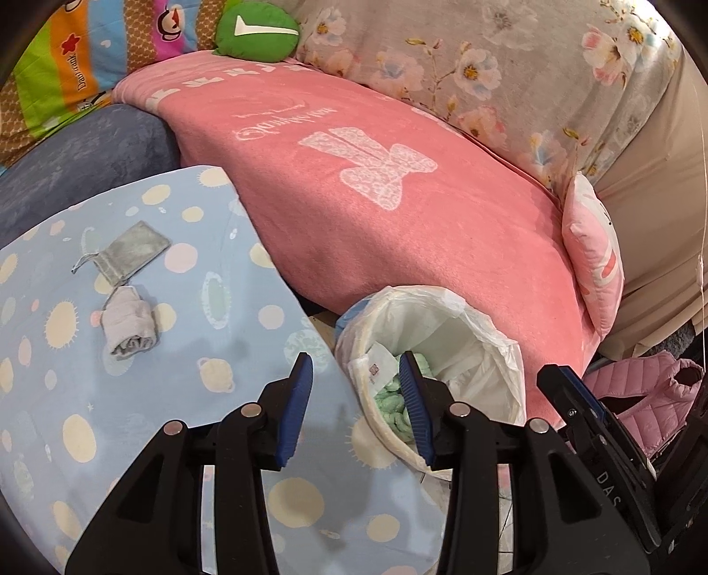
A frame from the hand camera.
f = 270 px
Can you see whether the white bag seen at 482,335 or the rolled grey cloth seen at 131,327 is farther from the camera?
A. the white bag
B. the rolled grey cloth
A.
i need the depth for the table seen at 146,398
A. 193 mm
B. 132 mm
A.
Could you work out the distance between the rolled grey cloth seen at 131,327 and the pink blanket seen at 376,186?
A. 239 mm
B. 393 mm
B.
Tell me the distance from the camera to the pink blanket seen at 376,186.
A. 198 mm
B. 421 mm
C. 44 mm
D. 93 mm
B.
Please compute the straight-line distance between the surface at 468,227 and the table seen at 146,398.
A. 992 mm
B. 533 mm
B.
How far from the camera would you say the surface at 294,405 is?
A. 190 mm
B. 90 mm
C. 402 mm
D. 42 mm
B.
Determine the distance from the grey pouch seen at 128,252 to the surface at 470,281.
A. 949 mm
B. 472 mm
C. 669 mm
D. 1346 mm
B.
